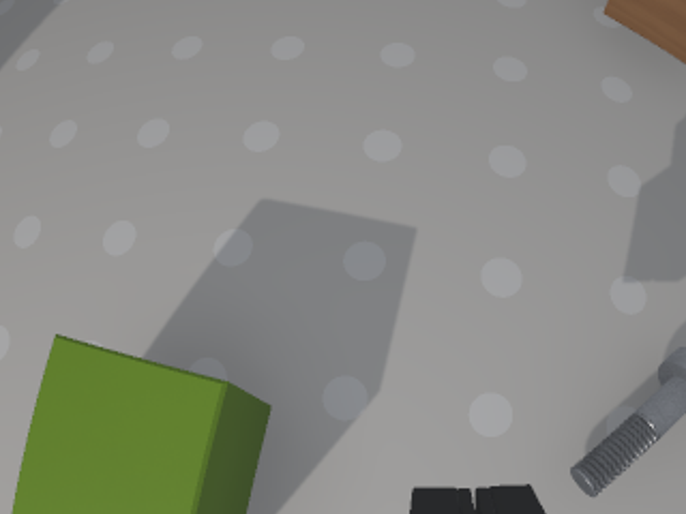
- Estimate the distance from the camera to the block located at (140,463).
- Approximately 11.5 cm
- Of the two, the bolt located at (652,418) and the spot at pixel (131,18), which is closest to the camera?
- The bolt located at (652,418)
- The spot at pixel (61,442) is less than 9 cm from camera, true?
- No
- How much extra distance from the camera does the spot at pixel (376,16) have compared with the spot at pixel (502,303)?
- Approximately 5.1 cm
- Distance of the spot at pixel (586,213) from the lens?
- Approximately 18.3 cm
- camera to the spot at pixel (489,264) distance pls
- Approximately 17.8 cm
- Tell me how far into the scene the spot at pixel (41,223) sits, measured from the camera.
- Approximately 20.0 cm
